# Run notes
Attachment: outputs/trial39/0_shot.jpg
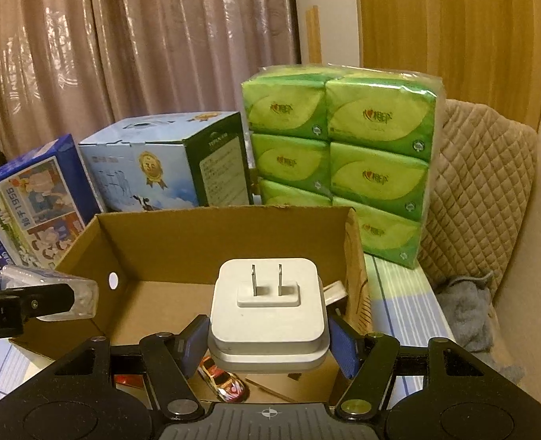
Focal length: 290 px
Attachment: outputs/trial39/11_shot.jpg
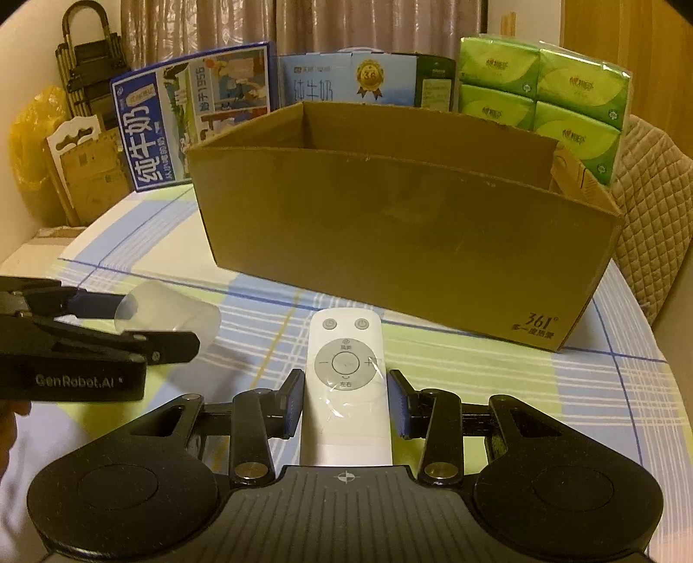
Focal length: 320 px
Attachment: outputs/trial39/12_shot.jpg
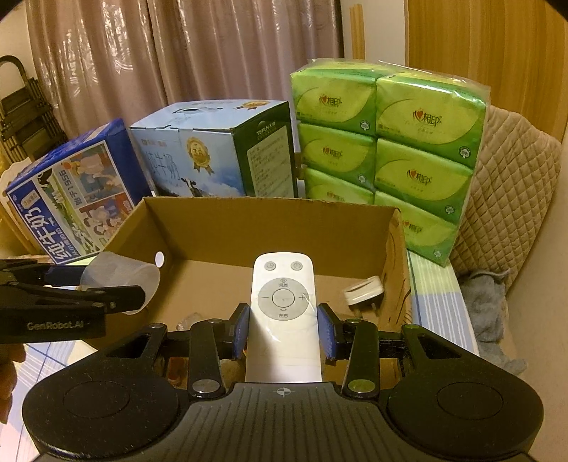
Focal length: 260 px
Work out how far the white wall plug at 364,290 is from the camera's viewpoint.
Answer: approximately 11.6in
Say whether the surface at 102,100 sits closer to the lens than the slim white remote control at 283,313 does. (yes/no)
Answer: no
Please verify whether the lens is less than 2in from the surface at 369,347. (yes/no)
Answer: no
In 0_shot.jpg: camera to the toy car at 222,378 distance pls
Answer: approximately 10.5in
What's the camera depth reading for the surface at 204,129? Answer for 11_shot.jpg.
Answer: approximately 16.8in
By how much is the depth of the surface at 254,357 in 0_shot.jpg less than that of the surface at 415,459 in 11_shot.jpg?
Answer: 1.5in
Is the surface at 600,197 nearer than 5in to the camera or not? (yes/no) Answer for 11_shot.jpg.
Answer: no
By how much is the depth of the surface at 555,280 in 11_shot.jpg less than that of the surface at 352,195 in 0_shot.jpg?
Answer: 7.8in
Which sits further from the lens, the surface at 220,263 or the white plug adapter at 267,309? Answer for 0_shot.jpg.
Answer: the surface at 220,263
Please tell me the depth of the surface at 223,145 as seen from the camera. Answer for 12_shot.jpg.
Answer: approximately 11.5in
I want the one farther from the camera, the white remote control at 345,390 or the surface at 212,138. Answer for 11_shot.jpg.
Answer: the surface at 212,138
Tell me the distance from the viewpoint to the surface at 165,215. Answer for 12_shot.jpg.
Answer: approximately 13.5in
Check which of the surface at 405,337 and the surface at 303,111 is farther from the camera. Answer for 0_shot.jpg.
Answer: the surface at 303,111
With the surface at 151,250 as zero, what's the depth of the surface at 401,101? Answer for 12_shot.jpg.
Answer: approximately -4.3in
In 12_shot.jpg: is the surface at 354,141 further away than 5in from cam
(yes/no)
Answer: yes
